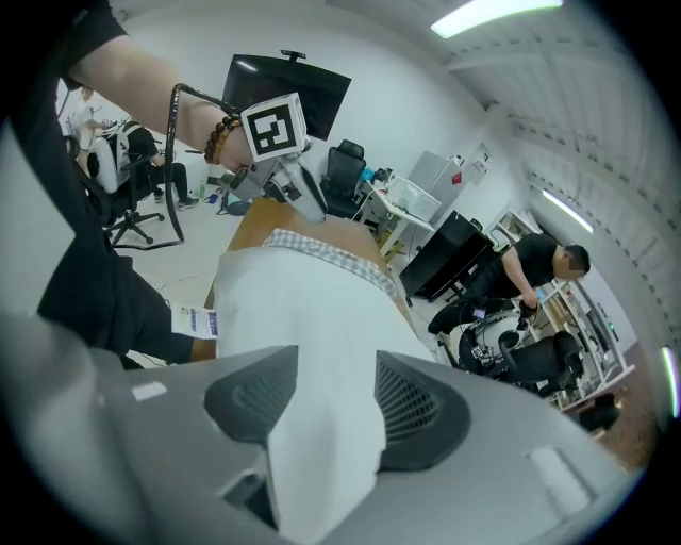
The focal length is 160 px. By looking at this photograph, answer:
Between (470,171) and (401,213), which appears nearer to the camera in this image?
(401,213)

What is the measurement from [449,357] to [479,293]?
0.720m

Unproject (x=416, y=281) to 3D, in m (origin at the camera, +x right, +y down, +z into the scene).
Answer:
(0.823, 0.113, 1.692)

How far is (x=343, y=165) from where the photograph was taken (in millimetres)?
1730

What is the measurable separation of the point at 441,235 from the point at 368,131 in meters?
1.484

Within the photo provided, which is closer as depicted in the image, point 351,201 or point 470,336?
point 470,336

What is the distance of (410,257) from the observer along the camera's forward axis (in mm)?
2438

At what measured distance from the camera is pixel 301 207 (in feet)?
0.738

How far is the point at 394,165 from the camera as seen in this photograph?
188.1 centimetres

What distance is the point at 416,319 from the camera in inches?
60.53

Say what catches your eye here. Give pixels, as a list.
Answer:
- white pillow (310,318)

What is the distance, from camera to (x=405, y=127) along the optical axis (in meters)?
1.541

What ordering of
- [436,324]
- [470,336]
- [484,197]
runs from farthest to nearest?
[484,197], [436,324], [470,336]

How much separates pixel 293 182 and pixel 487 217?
3.831m

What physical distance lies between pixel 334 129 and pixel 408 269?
6.150 ft

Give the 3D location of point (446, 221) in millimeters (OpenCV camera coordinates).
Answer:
(1050, -494, 1433)

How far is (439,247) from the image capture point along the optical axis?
58.26 inches

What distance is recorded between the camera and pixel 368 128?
1559 mm
